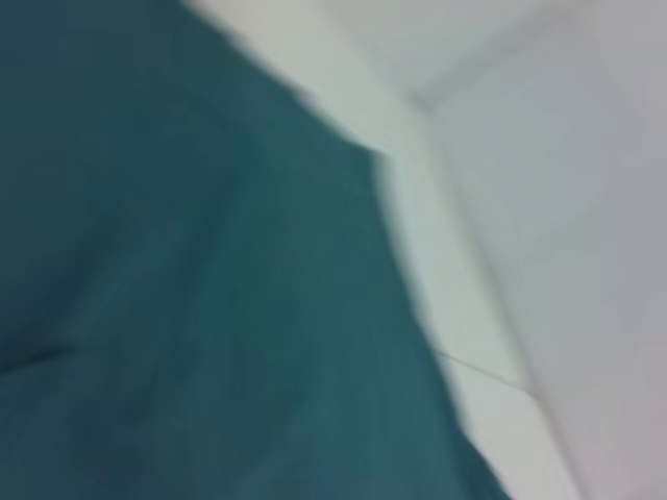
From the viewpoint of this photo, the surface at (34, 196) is 12.4 inches away.
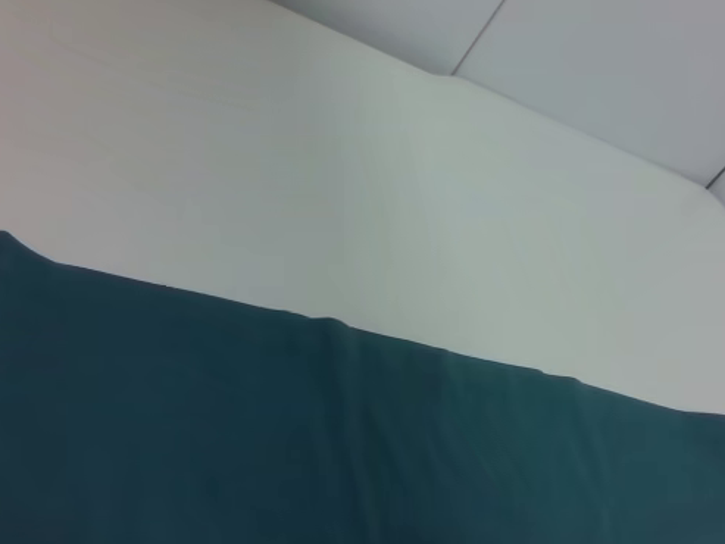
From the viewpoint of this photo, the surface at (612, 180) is 36.4 inches away.
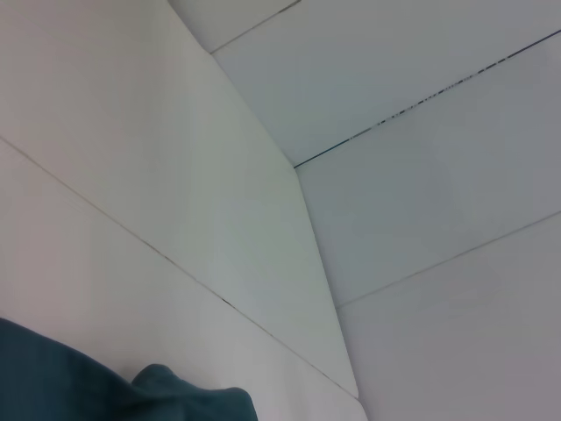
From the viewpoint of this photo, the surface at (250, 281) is 27.7 inches away.
